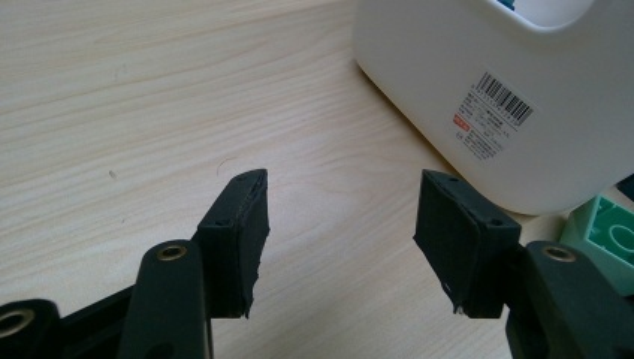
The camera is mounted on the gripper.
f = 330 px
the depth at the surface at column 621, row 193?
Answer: 18.5 centimetres.
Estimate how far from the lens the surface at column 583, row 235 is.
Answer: 14.2 centimetres.
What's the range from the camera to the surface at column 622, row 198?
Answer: 18.3 centimetres.
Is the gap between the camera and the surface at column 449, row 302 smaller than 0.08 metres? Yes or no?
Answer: No.
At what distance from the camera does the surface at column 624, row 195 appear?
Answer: 18.5 centimetres.
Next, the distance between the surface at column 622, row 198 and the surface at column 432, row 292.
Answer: 13.4 centimetres.
